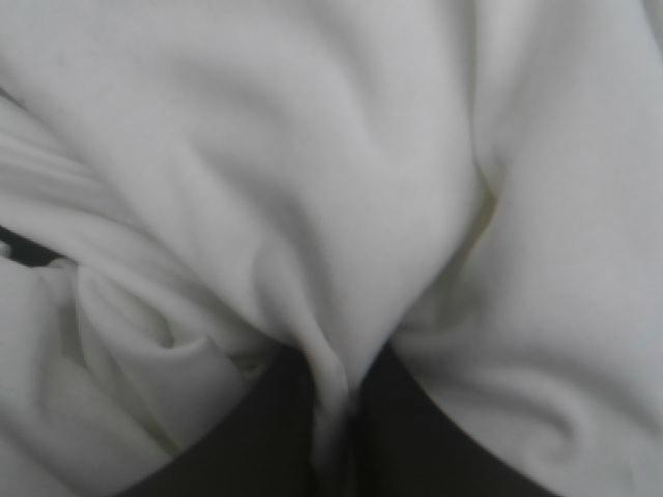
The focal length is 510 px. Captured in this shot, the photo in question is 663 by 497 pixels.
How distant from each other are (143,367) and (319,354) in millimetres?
39

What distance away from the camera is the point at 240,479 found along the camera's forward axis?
2.43 inches

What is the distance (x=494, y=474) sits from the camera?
0.064m

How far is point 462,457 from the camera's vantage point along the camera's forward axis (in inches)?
2.71

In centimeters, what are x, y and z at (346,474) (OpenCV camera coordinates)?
(0.3, 5.0, 10.3)

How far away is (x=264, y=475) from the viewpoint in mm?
63

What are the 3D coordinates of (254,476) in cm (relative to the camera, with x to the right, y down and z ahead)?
(-0.9, 3.1, 6.3)

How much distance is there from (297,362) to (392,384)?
1.9 centimetres

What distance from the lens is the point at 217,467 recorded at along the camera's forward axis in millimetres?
65

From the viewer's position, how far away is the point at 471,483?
0.203 feet

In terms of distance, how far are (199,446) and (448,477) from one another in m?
0.033

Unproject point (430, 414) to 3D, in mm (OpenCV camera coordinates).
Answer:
(16, 30, 80)

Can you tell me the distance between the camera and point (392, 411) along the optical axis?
0.081 m

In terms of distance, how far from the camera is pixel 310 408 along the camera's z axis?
0.276 ft

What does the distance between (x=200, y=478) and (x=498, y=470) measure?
1.46 inches

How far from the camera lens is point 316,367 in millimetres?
95
